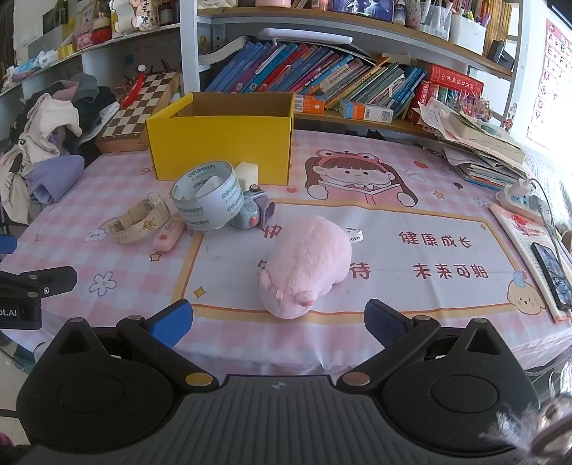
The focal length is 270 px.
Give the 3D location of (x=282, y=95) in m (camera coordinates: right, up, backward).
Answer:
(0.009, 0.306, -0.514)

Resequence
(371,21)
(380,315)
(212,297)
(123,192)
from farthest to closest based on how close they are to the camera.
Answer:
1. (371,21)
2. (123,192)
3. (212,297)
4. (380,315)

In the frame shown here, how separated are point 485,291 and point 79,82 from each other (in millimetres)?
1020

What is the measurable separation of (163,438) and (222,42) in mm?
987

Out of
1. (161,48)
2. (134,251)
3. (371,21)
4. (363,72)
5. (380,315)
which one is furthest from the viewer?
(161,48)

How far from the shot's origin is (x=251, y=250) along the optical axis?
1.053 feet

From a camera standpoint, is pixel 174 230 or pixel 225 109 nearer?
pixel 174 230

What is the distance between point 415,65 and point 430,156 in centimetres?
33.9

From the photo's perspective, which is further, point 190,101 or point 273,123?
point 190,101

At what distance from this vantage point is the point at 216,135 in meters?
0.38

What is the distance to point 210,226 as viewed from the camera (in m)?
0.30

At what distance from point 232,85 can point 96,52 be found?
1.751 ft

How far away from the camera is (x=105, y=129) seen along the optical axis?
0.52 meters

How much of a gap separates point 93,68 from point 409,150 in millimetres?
1024

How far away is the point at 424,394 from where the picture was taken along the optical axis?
46 mm

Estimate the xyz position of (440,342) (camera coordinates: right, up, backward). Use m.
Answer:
(0.055, -0.035, -0.074)

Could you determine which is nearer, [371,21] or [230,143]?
[230,143]

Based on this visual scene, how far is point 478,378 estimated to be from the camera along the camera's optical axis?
1.80 inches

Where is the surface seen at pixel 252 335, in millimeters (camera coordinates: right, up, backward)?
(-24, -90, -238)

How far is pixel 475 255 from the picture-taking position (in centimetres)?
32.8

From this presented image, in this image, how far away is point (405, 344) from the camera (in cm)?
6.9

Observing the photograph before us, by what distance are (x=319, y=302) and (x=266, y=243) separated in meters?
0.10

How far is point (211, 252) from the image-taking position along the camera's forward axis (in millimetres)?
316
